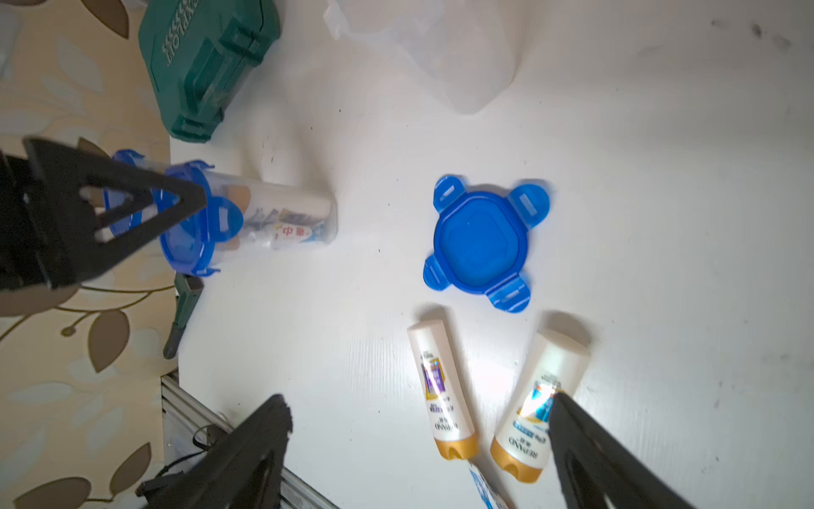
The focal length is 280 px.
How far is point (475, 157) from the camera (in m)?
0.256
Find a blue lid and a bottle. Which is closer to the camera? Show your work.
Blue lid: at (484, 225), depth: about 24.7 cm
Bottle: at (552, 373), depth: about 21.3 cm
Comparison: 21.3 < 24.7
Closer: bottle
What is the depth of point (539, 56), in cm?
22.6
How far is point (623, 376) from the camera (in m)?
0.214
